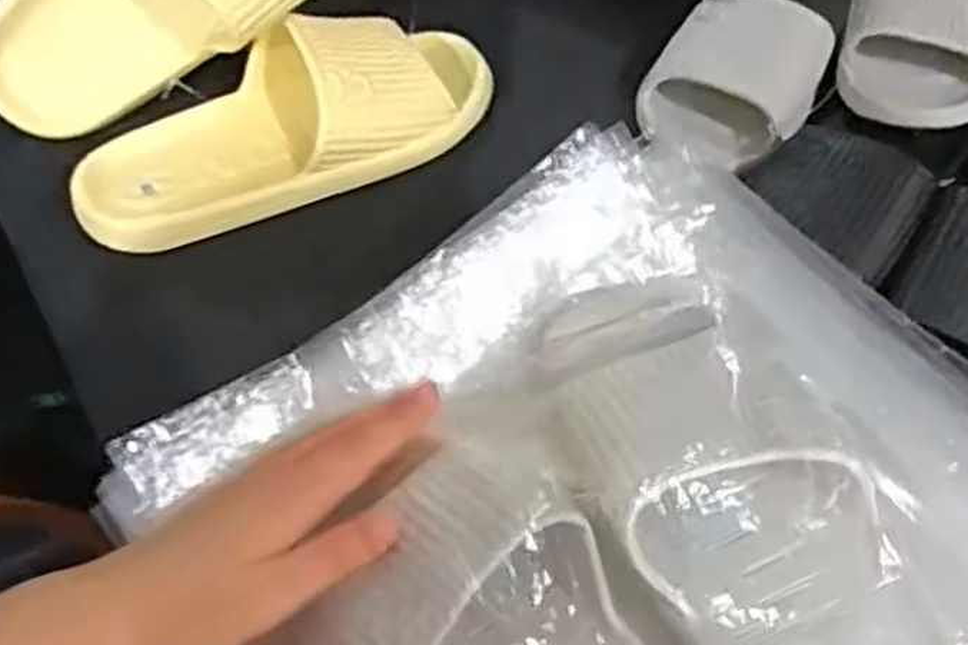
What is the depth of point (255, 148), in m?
0.579
